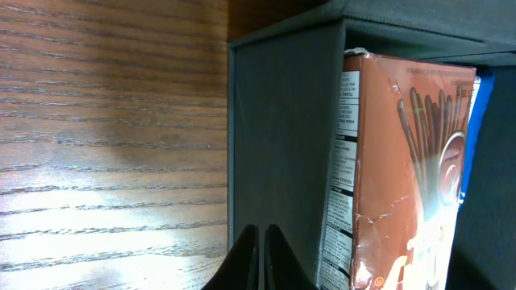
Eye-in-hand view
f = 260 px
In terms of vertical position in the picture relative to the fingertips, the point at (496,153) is further up.
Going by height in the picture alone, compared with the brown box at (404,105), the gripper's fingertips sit lower.
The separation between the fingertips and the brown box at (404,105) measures 6.7cm.
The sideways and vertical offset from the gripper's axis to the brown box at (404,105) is 4.6cm to the right and 4.8cm up.
